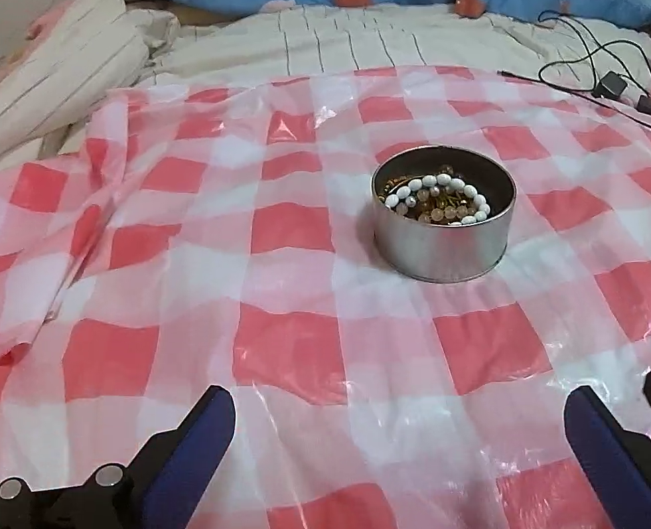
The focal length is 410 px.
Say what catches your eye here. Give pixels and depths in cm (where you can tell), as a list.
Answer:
- red-and-white checked plastic sheet [334, 347]: 21.1 cm
- white bead bracelet [434, 188]
- round silver tin [442, 249]: 24.6 cm

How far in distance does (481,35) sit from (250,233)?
674mm

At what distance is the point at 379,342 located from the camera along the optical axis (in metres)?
0.217

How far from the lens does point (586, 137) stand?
1.236 feet

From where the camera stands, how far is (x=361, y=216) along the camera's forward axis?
0.309 meters

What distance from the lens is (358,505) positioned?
146 millimetres

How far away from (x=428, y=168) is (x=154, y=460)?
10.94 inches

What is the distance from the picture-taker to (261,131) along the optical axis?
0.451m

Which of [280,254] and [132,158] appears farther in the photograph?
[132,158]

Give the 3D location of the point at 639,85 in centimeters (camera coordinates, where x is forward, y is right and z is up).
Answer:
(56.0, 58.4, 35.9)

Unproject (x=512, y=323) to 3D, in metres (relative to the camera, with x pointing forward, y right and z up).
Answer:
(0.220, 0.109, -0.035)

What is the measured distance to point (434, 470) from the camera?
154 mm

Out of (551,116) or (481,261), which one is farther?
(551,116)

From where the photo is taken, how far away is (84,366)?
19.3cm

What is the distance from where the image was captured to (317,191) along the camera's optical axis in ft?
1.052

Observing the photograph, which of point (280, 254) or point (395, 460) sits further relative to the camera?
point (280, 254)

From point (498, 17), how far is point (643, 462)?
3.050 feet

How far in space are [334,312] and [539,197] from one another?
8.08 inches
